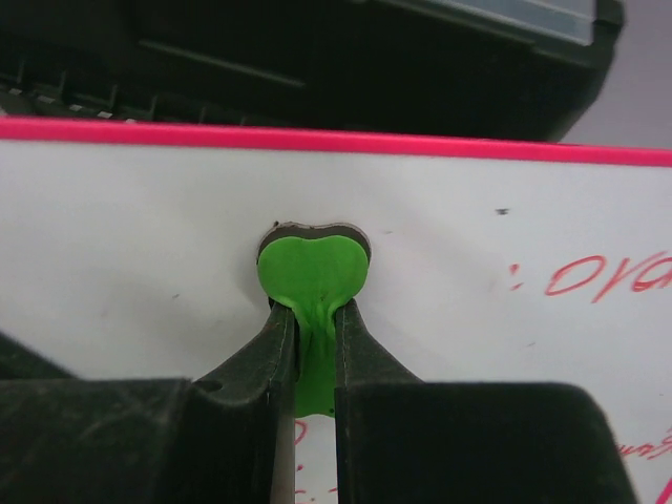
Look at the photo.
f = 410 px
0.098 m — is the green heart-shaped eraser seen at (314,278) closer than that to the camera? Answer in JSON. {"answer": false}
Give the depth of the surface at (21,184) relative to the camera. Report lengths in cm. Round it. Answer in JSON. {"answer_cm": 13}
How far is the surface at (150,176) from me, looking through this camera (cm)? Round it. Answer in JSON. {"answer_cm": 13}
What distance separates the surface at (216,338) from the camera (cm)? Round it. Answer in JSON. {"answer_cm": 16}
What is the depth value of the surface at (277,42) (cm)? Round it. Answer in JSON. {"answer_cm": 21}
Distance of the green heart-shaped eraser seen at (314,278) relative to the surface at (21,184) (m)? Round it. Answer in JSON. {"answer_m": 0.10}
